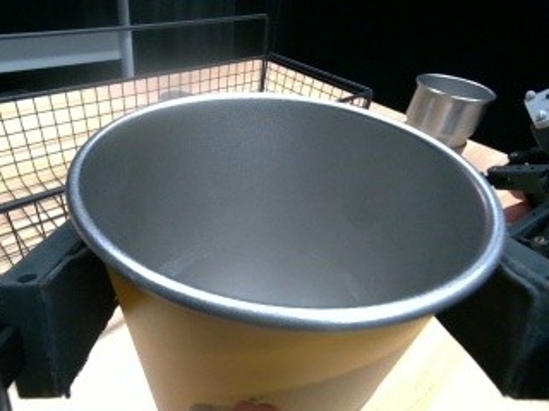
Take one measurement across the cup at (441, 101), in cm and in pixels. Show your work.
Actual size ≈ 6.8 cm
Opposite edges: (417, 88), (478, 123)
Size in the image = √((478 - 417)² + (123 - 88)²) = 70 px
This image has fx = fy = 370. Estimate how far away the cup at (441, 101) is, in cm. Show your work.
Depth = focal length · actual size / size in the image = 370 · 6.8 / 70 = 35.9 cm
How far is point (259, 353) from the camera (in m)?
0.05
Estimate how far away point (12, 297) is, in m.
0.06
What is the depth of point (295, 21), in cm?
145.1
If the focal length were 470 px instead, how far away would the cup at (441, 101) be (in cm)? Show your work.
Depth = focal length · actual size / size in the image = 470 · 6.8 / 70 = 45.7 cm
